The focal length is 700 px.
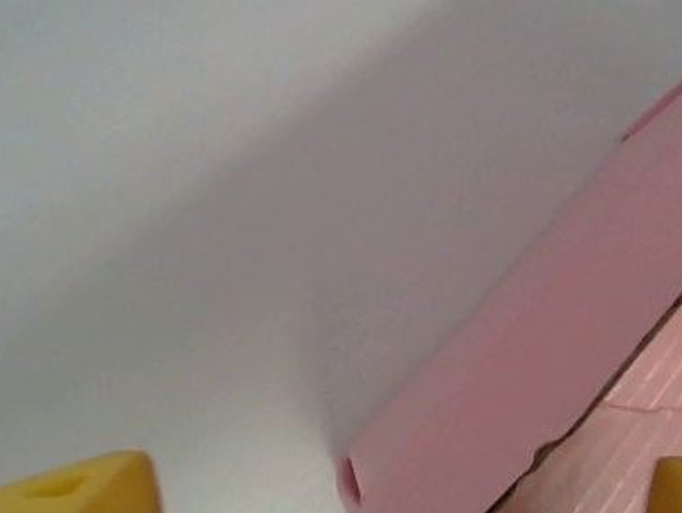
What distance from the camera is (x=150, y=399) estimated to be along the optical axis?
23.2cm

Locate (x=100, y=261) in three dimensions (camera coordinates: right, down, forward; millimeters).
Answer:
(-79, 2, 240)

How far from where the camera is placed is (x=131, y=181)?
0.804 ft

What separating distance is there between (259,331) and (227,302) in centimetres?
1.4

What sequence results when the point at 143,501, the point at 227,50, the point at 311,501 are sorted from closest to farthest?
the point at 143,501
the point at 311,501
the point at 227,50

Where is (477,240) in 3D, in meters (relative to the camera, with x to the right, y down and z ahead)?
(0.048, -0.006, 0.244)

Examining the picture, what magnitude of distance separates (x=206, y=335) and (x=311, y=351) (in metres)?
0.035

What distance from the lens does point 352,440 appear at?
230mm

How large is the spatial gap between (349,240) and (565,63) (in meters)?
0.107

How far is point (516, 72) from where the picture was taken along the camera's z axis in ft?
0.839

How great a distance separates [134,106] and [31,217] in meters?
0.051

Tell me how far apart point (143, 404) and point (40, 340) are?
40mm

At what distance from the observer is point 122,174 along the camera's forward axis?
0.805 ft

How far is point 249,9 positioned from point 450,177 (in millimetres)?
97

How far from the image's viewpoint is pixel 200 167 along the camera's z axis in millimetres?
246

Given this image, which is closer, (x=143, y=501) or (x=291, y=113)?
(x=143, y=501)

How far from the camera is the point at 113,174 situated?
0.805 feet

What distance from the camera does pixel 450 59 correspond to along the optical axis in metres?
0.256

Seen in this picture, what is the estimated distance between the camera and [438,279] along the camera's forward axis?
241mm

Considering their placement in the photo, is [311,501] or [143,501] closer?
[143,501]

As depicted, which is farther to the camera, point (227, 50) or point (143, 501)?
point (227, 50)

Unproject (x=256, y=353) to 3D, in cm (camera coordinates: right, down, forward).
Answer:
(-2.7, 3.2, 23.5)

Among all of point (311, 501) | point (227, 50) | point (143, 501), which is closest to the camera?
point (143, 501)
